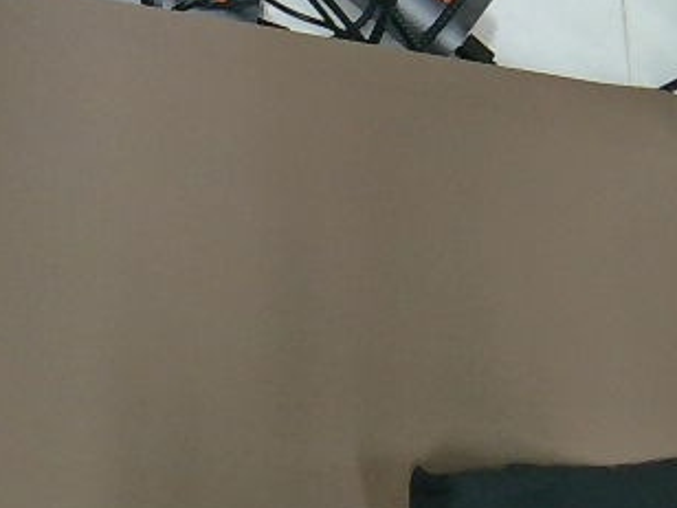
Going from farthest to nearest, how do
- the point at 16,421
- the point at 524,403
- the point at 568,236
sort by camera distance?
the point at 568,236 → the point at 524,403 → the point at 16,421

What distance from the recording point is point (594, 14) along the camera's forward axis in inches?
25.26

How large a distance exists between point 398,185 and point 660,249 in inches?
5.20

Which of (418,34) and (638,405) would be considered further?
(418,34)

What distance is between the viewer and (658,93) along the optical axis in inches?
20.77

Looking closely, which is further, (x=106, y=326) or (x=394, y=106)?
(x=394, y=106)

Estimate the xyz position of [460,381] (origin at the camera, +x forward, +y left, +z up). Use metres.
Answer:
(0.439, -0.050, -0.053)

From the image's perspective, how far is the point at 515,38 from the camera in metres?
0.610

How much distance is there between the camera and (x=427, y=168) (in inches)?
18.37

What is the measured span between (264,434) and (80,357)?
3.07 inches

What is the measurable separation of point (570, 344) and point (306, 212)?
13.1cm

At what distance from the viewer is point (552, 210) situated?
0.485 meters

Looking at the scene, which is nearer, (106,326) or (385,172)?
(106,326)

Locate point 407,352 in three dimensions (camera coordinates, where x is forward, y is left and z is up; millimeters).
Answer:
(434, -28, -41)

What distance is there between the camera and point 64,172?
1.321ft

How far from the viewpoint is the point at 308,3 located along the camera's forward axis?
0.530 m

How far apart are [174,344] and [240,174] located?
80 millimetres

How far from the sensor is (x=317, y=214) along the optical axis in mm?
439

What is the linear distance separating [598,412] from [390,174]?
0.446 feet

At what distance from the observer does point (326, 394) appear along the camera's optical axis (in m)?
0.414

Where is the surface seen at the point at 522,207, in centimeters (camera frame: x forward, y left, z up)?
(47.9, -8.2, 2.1)

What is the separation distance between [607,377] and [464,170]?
0.110 metres

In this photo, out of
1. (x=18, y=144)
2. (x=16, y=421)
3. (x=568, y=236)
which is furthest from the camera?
(x=568, y=236)
